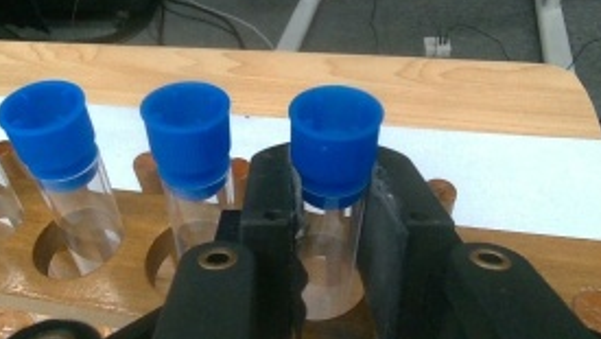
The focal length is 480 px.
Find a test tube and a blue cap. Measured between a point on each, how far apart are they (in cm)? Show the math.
Test tube: pixel (42, 117), depth ≈ 9.3 cm
Blue cap: pixel (335, 112), depth ≈ 7.8 cm
Gap in the image plane ≈ 5.6 cm
Depth gap = 9.3 - 7.8 = 1.5 cm
Distance = sqrt(gap in the image plane^2 + depth gap^2) = sqrt(5.6^2 + 1.5^2) = 5.8 cm
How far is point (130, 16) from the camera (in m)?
1.580
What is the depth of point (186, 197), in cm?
8.0
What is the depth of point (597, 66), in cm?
127.1
